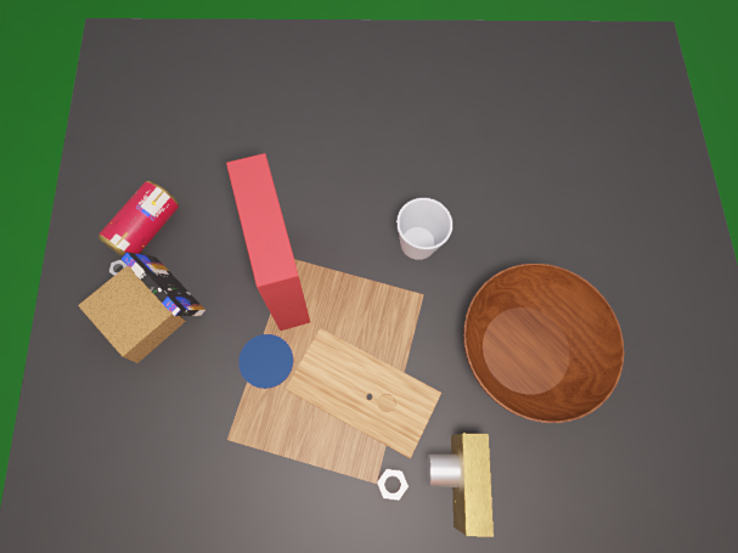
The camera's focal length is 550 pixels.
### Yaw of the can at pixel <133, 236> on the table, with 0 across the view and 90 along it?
57 deg

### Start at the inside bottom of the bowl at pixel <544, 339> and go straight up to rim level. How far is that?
8.5 centimeters

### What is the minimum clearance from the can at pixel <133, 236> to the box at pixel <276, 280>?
13.3 centimeters

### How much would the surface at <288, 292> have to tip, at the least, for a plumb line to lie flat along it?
0 deg

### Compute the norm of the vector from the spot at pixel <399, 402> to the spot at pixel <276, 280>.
31.5 centimeters

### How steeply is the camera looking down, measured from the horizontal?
72 deg

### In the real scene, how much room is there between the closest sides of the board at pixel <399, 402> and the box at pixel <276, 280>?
1.9 centimeters

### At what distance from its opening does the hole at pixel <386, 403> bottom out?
0.9 centimeters

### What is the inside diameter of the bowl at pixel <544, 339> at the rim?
23.1 centimeters

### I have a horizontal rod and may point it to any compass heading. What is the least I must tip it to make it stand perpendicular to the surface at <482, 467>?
90 deg

